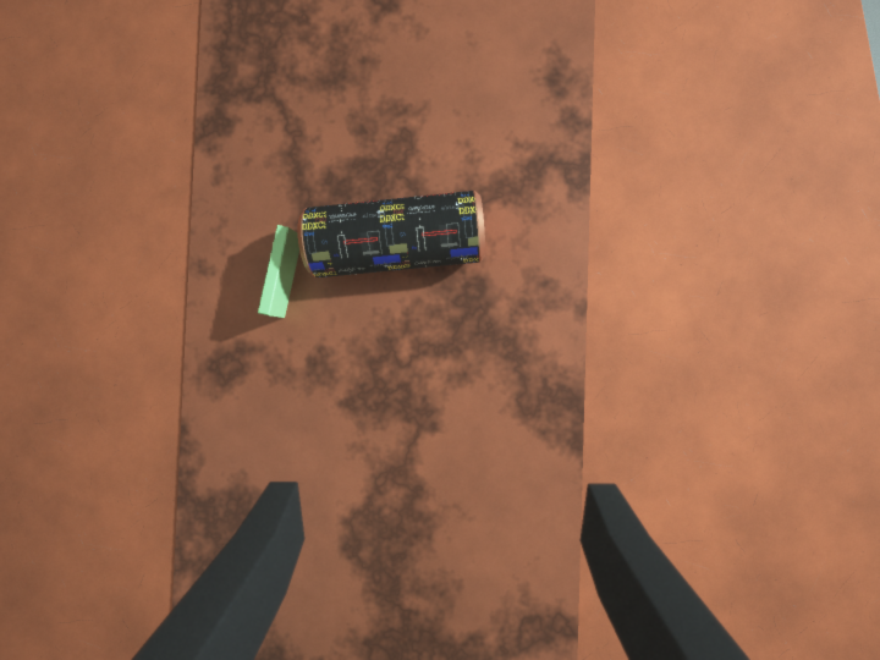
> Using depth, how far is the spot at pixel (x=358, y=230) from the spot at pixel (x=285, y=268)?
around 3 inches
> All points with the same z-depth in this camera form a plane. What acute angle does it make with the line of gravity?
around 87 degrees
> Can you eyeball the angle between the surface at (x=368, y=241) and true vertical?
around 71 degrees
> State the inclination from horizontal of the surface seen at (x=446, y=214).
around 11 degrees
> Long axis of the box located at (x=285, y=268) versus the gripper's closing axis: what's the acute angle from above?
around 78 degrees
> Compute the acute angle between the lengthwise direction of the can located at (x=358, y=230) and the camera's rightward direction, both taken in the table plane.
around 5 degrees
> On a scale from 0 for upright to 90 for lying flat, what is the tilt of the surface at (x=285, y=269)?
around 1 degree
